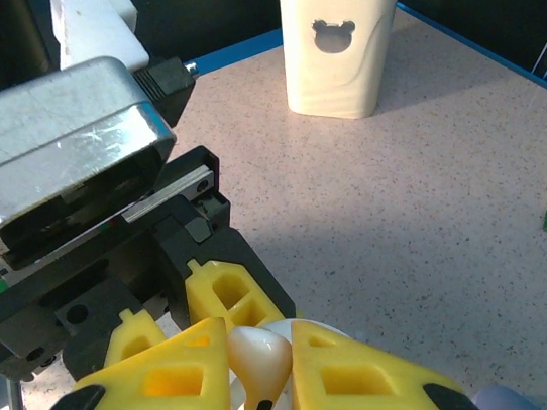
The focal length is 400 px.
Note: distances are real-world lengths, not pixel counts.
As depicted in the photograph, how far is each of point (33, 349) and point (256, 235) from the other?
1.003 ft

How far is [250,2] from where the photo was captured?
0.656 m

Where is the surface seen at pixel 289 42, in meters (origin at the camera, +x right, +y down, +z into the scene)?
(0.018, -0.194, 0.468)

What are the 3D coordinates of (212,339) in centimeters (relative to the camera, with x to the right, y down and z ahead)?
(-1.3, 2.8, 8.1)

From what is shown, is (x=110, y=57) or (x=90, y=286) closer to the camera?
(x=110, y=57)

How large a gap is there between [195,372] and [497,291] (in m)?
0.374

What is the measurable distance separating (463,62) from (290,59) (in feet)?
0.938

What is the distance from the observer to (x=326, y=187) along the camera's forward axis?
45.8 cm

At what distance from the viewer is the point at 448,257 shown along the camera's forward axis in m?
0.394

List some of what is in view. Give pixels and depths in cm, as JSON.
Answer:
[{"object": "earbud", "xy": [259, 359], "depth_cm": 8.4}]

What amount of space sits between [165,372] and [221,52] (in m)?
0.662

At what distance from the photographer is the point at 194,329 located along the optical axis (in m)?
0.084

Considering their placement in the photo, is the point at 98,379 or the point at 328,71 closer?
the point at 98,379

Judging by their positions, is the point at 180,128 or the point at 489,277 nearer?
the point at 489,277

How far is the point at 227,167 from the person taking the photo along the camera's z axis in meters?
0.488

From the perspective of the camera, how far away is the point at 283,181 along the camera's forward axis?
468mm

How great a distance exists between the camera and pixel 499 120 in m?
0.510

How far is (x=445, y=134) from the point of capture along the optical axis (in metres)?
0.501
